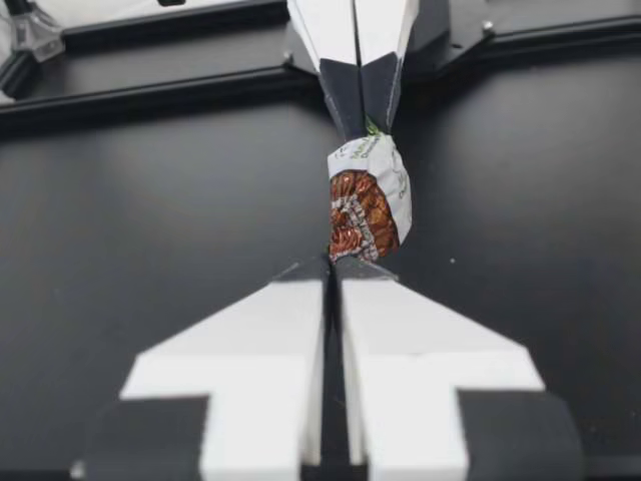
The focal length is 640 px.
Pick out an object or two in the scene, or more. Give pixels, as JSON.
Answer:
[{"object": "candy", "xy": [369, 199]}]

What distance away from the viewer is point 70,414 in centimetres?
38.3

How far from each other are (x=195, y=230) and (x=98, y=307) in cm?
8.9

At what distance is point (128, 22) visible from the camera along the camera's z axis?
2.539 feet

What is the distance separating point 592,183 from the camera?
44.7 cm

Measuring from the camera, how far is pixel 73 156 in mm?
597

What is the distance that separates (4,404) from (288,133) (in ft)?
0.994

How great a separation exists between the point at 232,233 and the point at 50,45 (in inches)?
18.41

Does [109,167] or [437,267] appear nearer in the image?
[437,267]

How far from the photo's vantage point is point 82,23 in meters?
0.819

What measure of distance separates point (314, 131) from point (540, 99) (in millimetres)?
191

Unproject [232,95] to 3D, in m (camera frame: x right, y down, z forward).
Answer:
(-0.105, -0.138, 0.624)

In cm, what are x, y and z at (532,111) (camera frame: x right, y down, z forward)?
(15.6, -10.2, 52.1)

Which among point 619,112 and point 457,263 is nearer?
point 457,263

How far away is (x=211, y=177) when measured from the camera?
0.532m

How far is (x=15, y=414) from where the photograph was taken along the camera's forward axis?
1.279 ft

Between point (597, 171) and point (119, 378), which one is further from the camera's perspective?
point (597, 171)

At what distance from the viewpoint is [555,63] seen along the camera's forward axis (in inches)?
22.31
